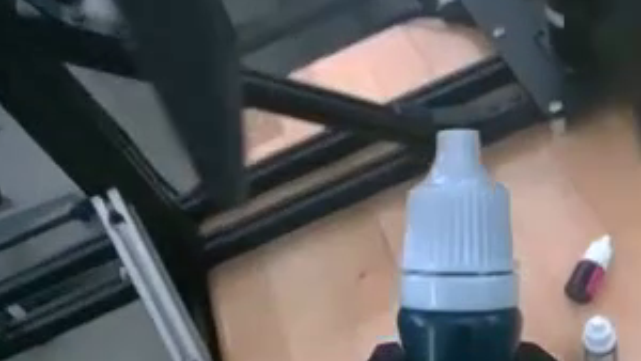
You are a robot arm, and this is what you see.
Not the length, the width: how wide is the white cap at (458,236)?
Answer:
about 1.4 cm
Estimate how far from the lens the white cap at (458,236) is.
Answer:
about 9.4 cm
